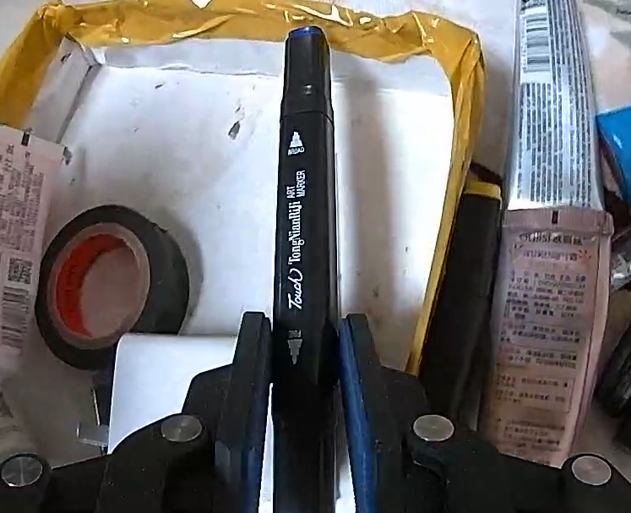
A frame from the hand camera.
- the pink tube near [8, 221] distance from lens: 18 cm
- measured depth of the grey-pink tube near [553, 179]: 15 cm
- nearer of the black tape roll near [114, 281] and the black-gold pen near [465, 297]: The black-gold pen
- Euclidean the pink tube near [8, 221]–the black art marker near [306, 196]: 12 cm
- the black art marker near [306, 196] z-depth: 13 cm
- the spot at pixel [31, 265]-the spot at pixel [445, 286] closer to camera: The spot at pixel [445, 286]
